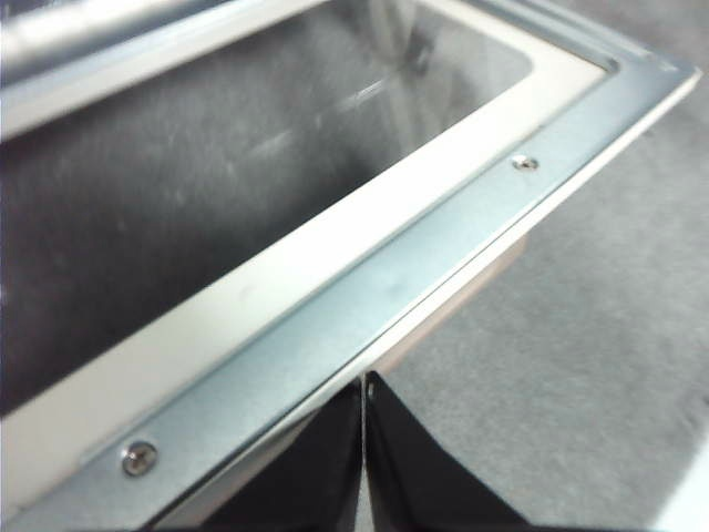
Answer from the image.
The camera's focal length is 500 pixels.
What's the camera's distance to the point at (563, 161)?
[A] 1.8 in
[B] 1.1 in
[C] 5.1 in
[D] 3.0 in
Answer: C
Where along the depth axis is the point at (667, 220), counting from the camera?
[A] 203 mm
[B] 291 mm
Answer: B
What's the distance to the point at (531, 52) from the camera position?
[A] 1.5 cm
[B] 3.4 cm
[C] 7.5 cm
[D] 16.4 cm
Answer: D
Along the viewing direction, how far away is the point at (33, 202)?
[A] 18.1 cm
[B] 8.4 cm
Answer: A
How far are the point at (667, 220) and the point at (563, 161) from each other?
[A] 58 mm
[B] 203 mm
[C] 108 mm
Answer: B
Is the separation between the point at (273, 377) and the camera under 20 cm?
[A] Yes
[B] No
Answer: A
